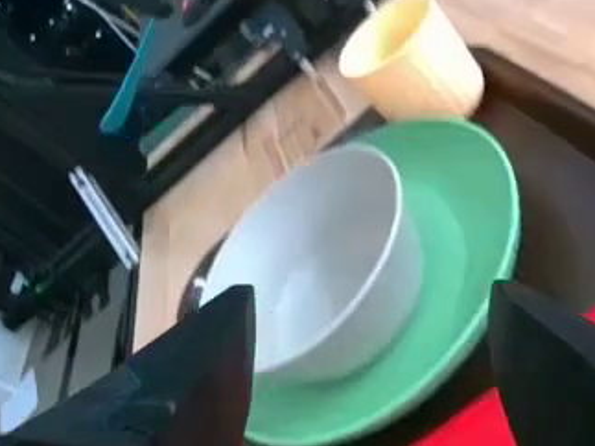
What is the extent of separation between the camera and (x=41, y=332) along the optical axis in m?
3.437

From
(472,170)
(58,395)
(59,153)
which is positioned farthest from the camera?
(58,395)

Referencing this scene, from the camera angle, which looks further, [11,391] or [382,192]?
[11,391]

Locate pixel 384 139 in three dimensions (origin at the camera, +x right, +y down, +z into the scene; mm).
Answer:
(68, -66, 467)

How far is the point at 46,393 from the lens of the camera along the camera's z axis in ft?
9.512

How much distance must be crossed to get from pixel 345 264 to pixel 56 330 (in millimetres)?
3217

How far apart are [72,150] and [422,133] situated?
1.732 ft

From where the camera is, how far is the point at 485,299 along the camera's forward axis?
30.9cm

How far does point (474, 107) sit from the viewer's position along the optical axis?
0.452 m

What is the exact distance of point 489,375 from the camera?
322 millimetres

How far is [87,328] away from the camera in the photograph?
302.1 centimetres

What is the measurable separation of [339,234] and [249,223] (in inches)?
2.71

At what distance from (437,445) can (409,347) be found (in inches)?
2.70

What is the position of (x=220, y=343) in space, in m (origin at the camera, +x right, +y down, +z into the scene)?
(-0.010, 0.016, 0.080)

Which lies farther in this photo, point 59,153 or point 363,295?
point 59,153

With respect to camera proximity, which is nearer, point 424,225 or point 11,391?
point 424,225

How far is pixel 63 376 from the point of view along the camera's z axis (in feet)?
9.427

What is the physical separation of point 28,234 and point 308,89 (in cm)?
260.5

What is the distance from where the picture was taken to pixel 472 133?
39.0cm

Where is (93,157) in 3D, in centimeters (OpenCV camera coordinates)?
(-27.6, -8.9, 80.7)

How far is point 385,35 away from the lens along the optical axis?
1.568ft

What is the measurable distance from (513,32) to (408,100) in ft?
0.470

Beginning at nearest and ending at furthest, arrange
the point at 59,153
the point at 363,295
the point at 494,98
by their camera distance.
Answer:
the point at 363,295, the point at 494,98, the point at 59,153
